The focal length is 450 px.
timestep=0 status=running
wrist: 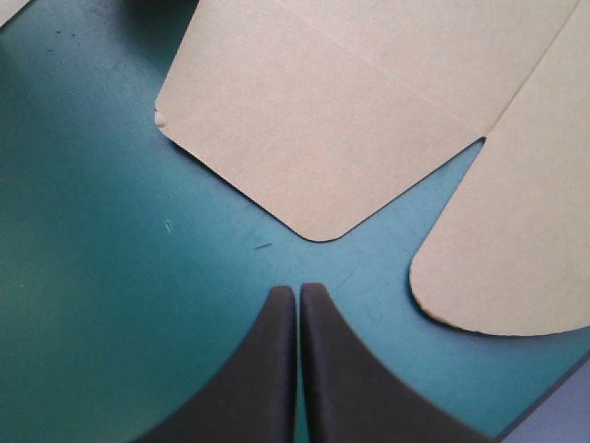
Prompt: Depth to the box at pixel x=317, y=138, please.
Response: ~25.0 cm

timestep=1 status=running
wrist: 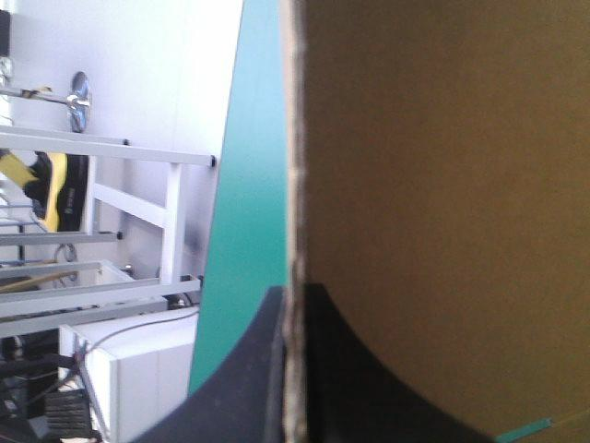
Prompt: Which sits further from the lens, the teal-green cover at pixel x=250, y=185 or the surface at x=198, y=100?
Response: the surface at x=198, y=100

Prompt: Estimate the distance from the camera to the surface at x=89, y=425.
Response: ~136.8 cm

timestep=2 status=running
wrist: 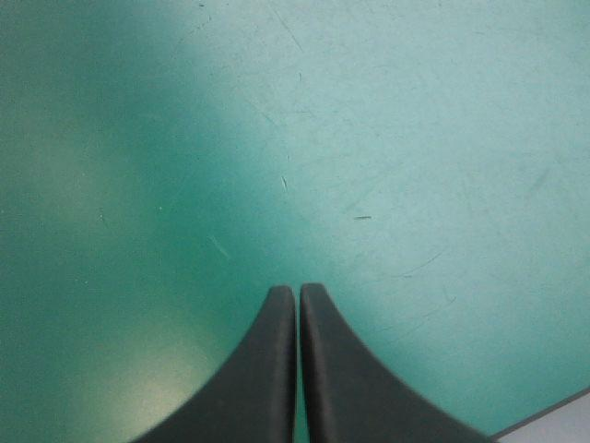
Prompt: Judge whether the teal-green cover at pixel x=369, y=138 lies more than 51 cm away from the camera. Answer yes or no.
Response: no

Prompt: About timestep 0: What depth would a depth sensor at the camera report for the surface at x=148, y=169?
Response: ~25.3 cm

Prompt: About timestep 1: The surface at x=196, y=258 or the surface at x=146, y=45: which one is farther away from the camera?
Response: the surface at x=146, y=45

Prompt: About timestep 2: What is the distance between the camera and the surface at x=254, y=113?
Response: ~29.3 cm

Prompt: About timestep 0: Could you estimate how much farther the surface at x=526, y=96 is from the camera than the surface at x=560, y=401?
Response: ~4.7 cm

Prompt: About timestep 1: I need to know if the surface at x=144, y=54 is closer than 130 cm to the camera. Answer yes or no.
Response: no

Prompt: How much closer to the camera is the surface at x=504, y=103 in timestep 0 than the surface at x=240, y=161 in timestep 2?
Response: 3.9 cm

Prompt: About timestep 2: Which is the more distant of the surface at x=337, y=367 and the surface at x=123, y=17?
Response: the surface at x=123, y=17

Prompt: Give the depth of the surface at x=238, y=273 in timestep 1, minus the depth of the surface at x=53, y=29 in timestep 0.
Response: 27.0 cm

